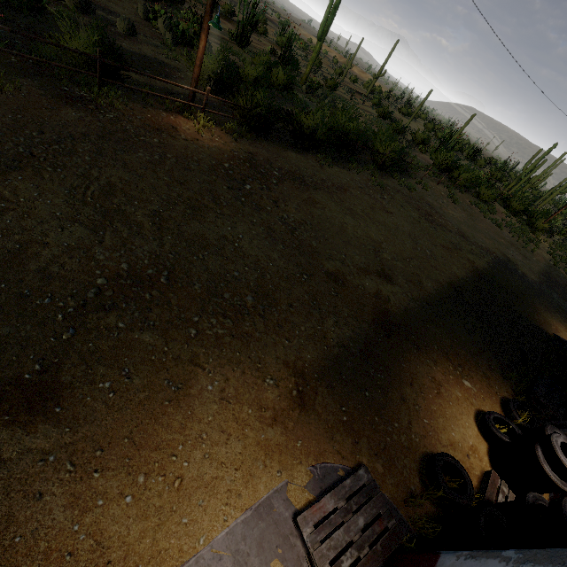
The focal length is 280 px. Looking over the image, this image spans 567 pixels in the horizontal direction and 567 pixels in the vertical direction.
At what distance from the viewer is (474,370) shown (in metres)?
6.51

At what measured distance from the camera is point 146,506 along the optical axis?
2707mm

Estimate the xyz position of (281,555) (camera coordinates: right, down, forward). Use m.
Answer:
(-0.02, 2.76, 2.88)

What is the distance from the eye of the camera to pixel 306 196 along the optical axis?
29.1ft

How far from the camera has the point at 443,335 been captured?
22.5 feet

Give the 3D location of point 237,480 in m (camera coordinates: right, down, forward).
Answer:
(-0.51, 2.19, 3.14)

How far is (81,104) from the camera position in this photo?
6.99 meters

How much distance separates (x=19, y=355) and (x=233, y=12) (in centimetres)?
5436

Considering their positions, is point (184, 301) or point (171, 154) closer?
point (184, 301)

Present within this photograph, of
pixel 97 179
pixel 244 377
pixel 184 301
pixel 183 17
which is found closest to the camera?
pixel 244 377

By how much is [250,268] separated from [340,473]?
3.51 m

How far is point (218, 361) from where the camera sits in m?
3.95

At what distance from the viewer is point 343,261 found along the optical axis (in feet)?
23.2

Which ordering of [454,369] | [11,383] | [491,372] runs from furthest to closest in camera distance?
1. [491,372]
2. [454,369]
3. [11,383]

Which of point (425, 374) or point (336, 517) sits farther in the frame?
point (425, 374)

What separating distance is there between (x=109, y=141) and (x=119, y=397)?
5.84 m

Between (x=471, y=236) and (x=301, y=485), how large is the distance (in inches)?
612

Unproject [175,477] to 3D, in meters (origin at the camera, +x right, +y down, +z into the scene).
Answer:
(-1.12, 2.02, 2.94)

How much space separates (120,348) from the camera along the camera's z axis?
3520mm

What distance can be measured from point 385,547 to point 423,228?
11168mm

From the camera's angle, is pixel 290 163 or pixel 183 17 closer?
pixel 290 163

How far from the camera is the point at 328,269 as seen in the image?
258 inches

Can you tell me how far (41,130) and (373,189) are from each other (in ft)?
37.6
